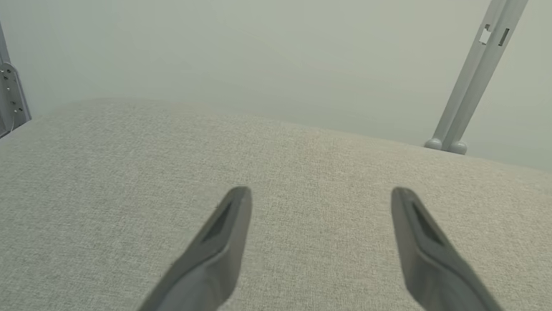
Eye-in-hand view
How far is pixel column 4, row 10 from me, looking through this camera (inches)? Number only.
27.5
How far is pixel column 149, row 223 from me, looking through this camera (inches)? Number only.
11.2
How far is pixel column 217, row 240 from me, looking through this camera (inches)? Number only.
3.5
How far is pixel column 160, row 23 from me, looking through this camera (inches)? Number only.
26.7
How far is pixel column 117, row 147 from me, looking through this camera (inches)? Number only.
14.7
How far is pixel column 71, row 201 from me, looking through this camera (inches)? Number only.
11.8
